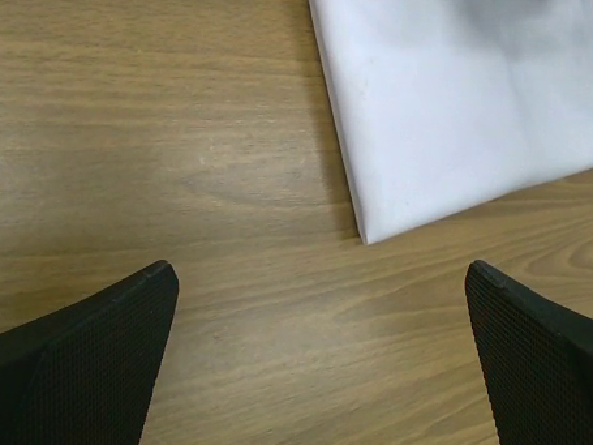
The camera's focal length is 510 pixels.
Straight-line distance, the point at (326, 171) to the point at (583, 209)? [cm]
21.1

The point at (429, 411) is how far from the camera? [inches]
10.6

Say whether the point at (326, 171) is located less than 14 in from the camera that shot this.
yes

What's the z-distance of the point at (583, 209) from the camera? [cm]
34.0

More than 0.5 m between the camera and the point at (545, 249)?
no

